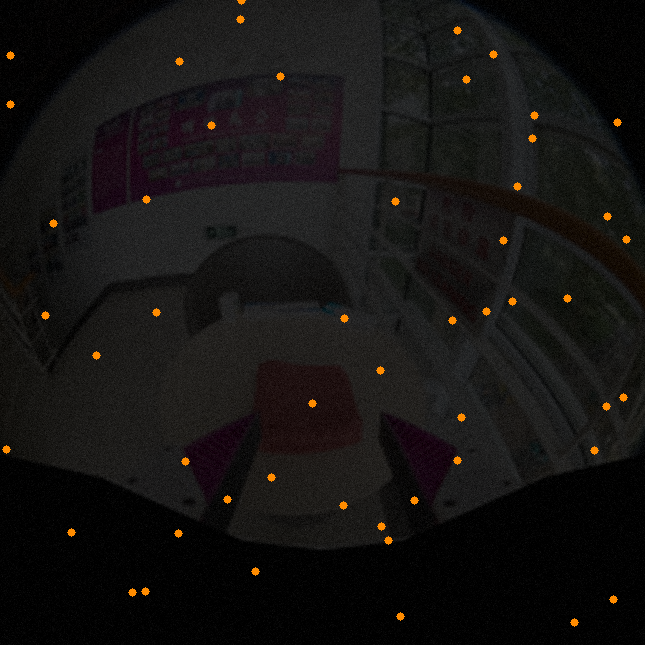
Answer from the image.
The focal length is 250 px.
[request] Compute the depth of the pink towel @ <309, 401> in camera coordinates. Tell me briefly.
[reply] It's roughly 0.431 m from the lens.
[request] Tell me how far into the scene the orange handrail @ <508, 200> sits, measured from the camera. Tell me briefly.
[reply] Close to 0.339 m.
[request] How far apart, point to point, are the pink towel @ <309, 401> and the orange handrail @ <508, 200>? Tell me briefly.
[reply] It comes to 0.542 m.
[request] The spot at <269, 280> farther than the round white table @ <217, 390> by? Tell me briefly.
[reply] Estimated 0.808 m.
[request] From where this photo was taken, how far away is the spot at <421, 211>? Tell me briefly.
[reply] It's 2.349 m away.
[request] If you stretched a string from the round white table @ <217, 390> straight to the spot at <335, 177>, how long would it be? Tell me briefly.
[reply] Roughly 2.206 m in a straight line.
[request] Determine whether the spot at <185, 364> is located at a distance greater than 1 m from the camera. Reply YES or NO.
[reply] NO
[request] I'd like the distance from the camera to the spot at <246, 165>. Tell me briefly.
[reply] The spot at <246, 165> sits about 1.914 m away.
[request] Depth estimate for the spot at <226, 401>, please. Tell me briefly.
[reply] It's roughly 0.462 m from the lens.
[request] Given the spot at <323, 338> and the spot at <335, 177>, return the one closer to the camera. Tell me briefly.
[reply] The spot at <323, 338> is in front.
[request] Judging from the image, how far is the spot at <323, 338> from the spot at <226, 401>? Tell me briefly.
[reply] Looks like 0.300 m.
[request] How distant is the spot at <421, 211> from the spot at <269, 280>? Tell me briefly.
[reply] Somewhere around 1.946 m.
